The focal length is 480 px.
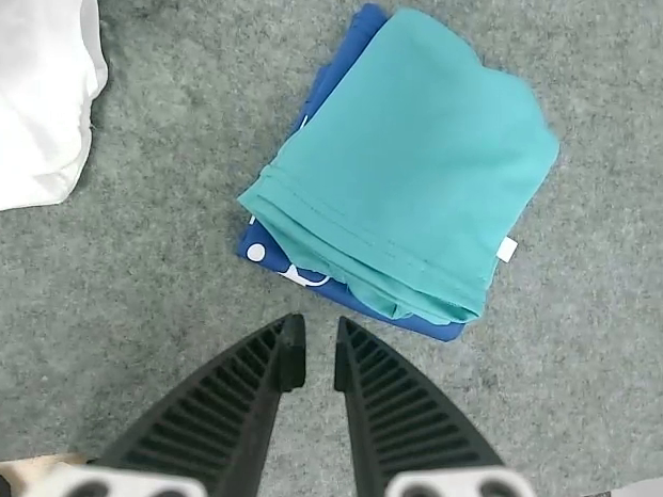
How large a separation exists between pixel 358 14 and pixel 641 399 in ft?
1.170

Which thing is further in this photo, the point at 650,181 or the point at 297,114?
the point at 650,181

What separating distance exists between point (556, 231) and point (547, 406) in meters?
0.129

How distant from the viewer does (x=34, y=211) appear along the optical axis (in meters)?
0.252

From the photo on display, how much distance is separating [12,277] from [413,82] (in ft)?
0.791

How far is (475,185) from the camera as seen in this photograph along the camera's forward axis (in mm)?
285

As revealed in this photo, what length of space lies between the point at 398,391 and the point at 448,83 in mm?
229

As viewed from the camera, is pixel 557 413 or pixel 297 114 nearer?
pixel 297 114

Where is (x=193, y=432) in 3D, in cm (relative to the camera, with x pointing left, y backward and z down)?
(2.4, -8.5, 3.2)

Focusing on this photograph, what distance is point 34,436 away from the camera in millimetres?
254

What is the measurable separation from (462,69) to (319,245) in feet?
0.443

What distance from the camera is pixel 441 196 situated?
0.280 metres

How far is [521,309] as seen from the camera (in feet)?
1.156

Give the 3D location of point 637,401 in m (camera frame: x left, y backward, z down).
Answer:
(-0.240, -0.384, 0.120)

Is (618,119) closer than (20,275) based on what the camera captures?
No

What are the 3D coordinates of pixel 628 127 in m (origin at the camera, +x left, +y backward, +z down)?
(-0.226, -0.374, -0.093)

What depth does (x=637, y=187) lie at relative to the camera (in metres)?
0.379

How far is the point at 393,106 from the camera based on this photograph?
27.6cm

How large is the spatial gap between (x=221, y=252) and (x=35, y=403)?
0.124 meters

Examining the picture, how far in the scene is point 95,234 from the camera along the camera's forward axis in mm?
261

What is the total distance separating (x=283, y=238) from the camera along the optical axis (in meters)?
0.259
